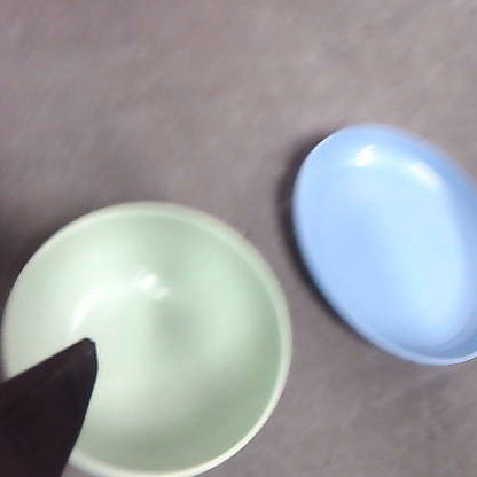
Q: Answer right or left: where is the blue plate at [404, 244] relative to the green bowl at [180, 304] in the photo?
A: right
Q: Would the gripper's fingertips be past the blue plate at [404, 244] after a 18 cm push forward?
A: nope
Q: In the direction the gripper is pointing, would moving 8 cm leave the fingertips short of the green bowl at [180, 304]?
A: yep
